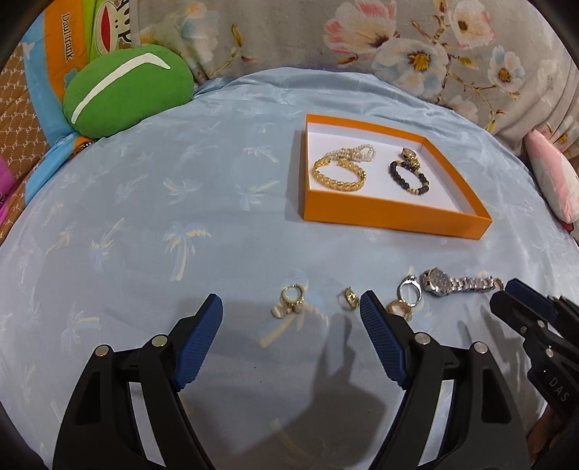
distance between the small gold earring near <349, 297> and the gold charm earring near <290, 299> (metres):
0.04
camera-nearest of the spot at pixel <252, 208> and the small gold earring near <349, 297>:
small gold earring near <349, 297>
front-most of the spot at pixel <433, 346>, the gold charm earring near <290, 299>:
spot at pixel <433, 346>
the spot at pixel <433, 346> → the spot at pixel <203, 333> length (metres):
0.09
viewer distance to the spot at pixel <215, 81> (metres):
0.49
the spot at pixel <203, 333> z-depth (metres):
0.09
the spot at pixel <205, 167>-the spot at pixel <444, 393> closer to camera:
spot at pixel <444, 393>
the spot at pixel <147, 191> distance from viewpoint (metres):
0.21
